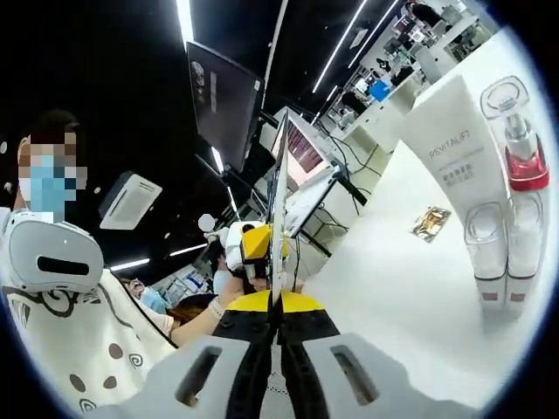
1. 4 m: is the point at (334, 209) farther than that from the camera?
no
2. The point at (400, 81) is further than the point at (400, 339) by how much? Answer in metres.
The difference in camera distance, the point at (400, 81) minus the point at (400, 339), is 1.39 m.
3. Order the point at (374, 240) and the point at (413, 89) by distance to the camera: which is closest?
Between the point at (374, 240) and the point at (413, 89), the one closer to the camera is the point at (374, 240).
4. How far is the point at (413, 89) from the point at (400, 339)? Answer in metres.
The Euclidean distance from the point at (413, 89) to the point at (400, 339) measures 3.10 m.
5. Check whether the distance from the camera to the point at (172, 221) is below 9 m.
yes
